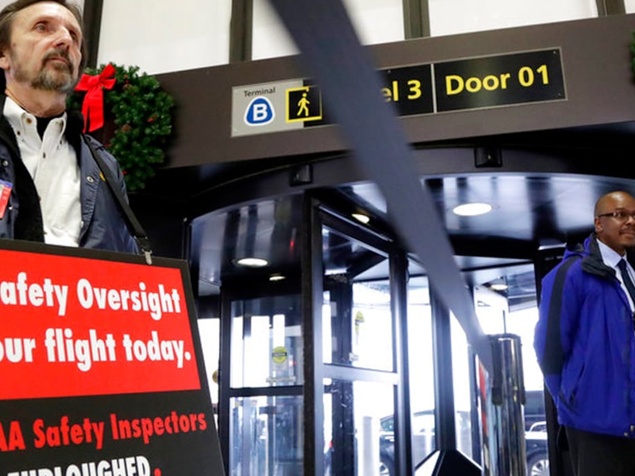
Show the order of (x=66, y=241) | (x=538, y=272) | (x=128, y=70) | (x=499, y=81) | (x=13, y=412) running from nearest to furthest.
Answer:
(x=13, y=412) → (x=66, y=241) → (x=499, y=81) → (x=128, y=70) → (x=538, y=272)

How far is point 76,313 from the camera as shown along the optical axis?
0.82m

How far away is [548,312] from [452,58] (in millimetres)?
1347

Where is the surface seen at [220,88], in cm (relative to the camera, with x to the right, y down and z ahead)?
(-49, -75, 349)

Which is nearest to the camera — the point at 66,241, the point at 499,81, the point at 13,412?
the point at 13,412

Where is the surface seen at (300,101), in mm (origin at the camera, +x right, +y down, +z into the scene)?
(-82, -660, 3340)

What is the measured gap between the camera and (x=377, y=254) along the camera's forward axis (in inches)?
158

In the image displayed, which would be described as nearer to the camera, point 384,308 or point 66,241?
point 66,241

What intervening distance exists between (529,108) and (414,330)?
2424 millimetres

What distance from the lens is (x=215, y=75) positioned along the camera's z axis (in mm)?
3525

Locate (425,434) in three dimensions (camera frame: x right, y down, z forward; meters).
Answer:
(0.78, 1.41, 4.98)

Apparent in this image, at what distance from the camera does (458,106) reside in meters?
3.13

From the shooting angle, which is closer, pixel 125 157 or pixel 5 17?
pixel 5 17

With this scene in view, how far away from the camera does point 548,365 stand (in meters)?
2.36

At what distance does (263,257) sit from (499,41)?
2.41 m

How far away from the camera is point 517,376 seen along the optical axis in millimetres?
1181

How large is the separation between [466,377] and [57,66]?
4617mm

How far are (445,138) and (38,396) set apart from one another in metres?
2.62

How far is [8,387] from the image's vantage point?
730 millimetres

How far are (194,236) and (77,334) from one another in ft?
11.7

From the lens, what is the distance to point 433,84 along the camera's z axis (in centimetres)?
318

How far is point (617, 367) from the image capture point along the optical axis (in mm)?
2223

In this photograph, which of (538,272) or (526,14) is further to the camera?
(538,272)
